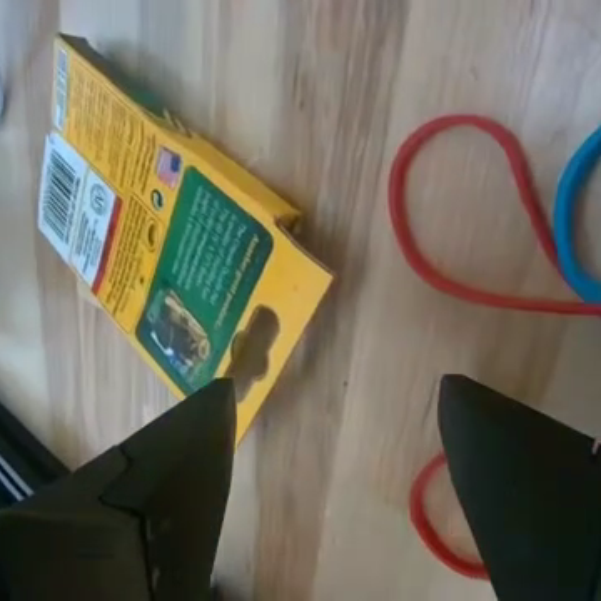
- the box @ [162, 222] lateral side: left
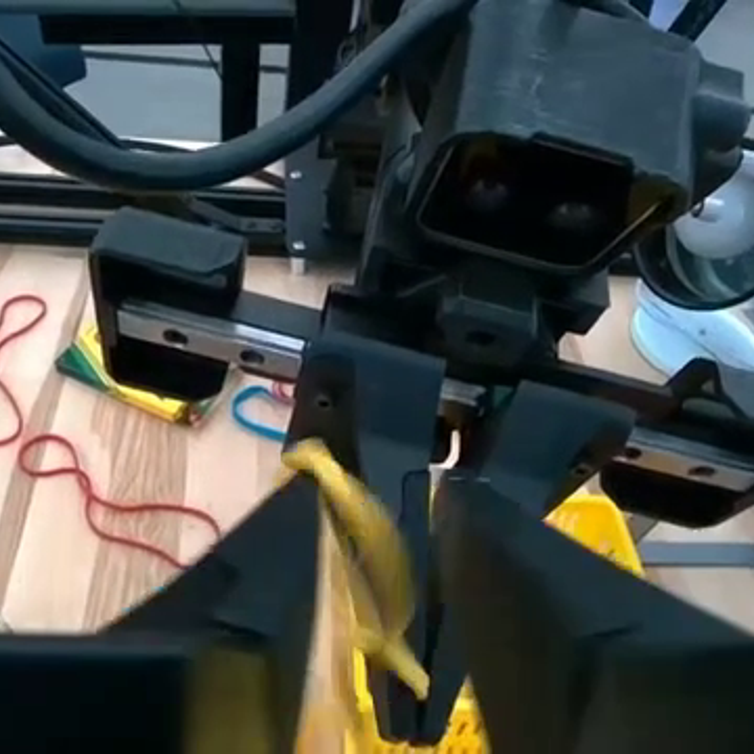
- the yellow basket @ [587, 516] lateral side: right
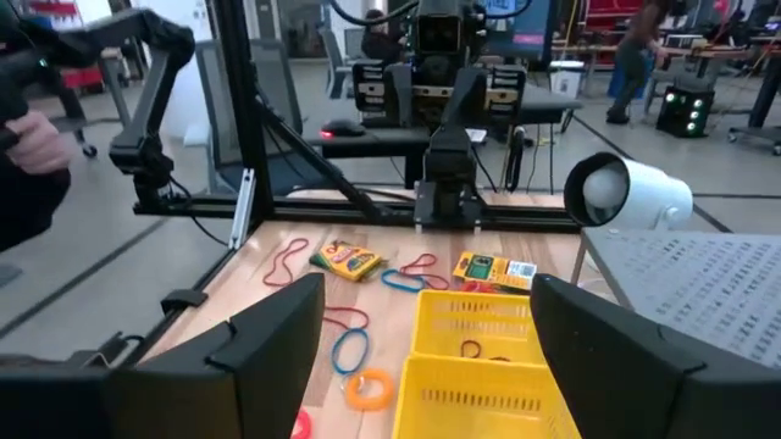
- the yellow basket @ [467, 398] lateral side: right
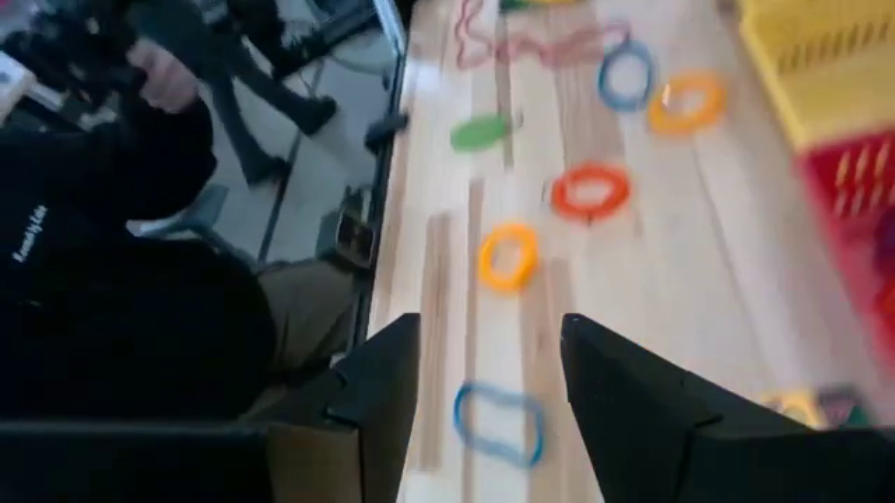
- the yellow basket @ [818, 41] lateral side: right
